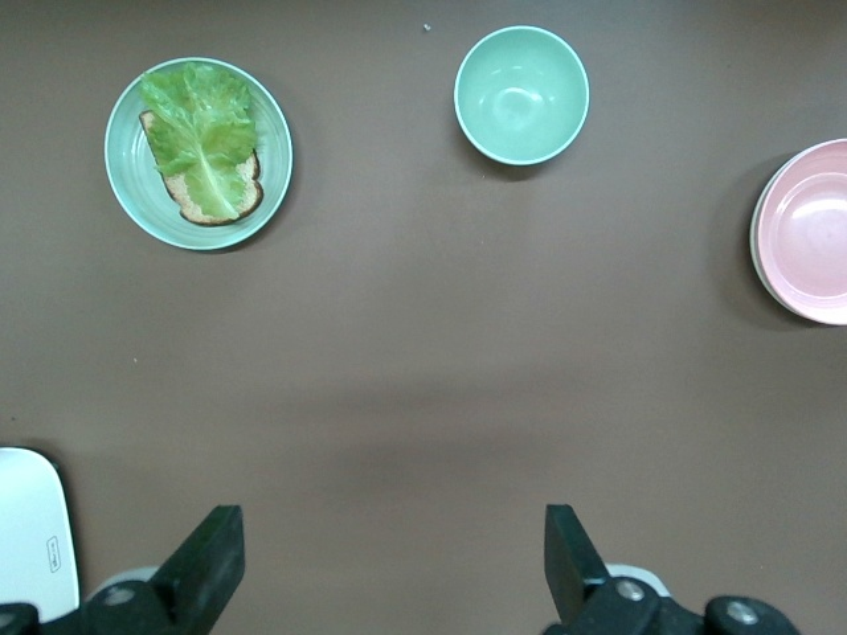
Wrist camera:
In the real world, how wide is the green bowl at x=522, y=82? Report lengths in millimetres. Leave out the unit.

140

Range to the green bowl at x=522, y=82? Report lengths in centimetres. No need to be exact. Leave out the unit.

55

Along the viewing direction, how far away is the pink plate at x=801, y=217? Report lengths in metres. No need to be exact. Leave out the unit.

0.56

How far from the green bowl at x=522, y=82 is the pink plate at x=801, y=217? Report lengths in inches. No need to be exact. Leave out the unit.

13

